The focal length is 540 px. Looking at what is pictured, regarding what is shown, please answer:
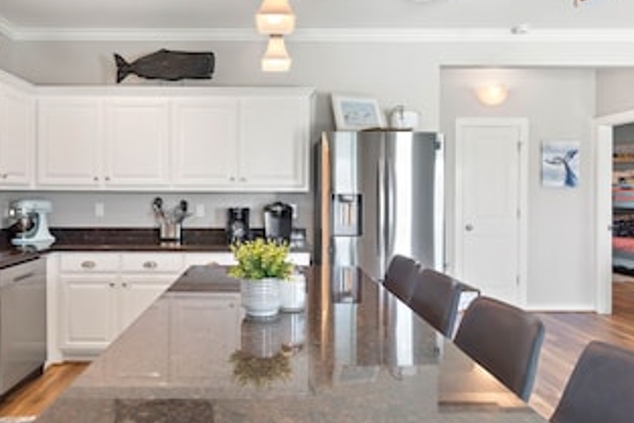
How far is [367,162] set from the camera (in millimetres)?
4097

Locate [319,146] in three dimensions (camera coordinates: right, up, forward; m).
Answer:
(0.00, 0.53, 4.31)

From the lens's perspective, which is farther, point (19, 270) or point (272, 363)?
point (19, 270)

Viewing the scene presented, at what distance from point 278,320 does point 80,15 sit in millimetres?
3495

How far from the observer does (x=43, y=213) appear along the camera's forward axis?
4148mm

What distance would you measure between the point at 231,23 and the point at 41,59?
66.2 inches

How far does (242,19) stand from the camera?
164 inches

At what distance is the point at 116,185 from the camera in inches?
163

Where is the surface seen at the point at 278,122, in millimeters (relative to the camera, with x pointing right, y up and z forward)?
(-323, 710, 4210)

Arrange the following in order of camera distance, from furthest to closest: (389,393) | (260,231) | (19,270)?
(260,231), (19,270), (389,393)

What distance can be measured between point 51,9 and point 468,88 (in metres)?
4.14

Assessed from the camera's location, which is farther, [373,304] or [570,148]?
[570,148]

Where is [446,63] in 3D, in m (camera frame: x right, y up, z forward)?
(1.09, 1.28, 4.70)

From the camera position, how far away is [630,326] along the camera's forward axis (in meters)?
5.53

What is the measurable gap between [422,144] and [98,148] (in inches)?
98.8

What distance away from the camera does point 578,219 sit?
5986mm

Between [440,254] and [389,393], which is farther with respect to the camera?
[440,254]

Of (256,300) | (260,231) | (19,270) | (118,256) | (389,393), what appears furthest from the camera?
(260,231)

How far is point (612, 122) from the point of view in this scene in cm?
573

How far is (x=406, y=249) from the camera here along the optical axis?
4.13 m

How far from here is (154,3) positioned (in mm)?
3756

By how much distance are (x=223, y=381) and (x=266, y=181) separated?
3.23 meters

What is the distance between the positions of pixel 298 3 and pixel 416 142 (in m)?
1.34
